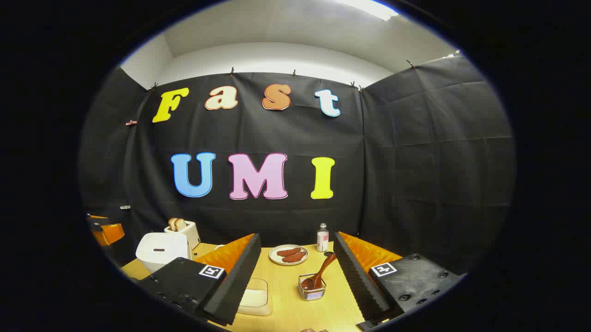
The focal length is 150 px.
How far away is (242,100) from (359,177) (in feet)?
3.538

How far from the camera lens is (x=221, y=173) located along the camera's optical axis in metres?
0.814

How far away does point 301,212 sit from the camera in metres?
0.926

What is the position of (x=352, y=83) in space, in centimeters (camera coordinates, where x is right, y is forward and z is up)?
(60.9, 129.6, 108.1)

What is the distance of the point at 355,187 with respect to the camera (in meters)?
1.058

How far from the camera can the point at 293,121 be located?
0.983m

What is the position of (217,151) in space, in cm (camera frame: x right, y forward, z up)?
(-48.8, 81.2, 12.5)

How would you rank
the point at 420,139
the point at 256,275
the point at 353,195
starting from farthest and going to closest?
1. the point at 353,195
2. the point at 420,139
3. the point at 256,275

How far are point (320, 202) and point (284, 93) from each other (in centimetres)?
93.5

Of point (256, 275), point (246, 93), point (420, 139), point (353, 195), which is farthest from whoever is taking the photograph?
point (353, 195)

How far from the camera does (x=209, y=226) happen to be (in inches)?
29.95

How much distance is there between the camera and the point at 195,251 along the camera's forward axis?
543 millimetres

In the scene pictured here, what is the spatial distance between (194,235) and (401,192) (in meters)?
1.308

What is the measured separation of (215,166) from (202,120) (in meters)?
0.374

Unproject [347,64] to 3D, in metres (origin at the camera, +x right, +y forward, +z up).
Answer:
(0.654, 1.354, 1.532)

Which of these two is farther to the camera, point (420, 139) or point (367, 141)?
point (367, 141)

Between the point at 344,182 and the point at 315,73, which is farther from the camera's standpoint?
the point at 315,73

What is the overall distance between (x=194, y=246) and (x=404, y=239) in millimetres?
1276

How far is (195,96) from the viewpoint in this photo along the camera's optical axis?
2.461 feet

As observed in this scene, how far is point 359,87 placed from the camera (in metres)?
1.304

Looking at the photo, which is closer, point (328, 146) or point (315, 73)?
point (328, 146)

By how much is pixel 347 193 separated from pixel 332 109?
76.7cm

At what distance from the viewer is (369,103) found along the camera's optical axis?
112.7 cm
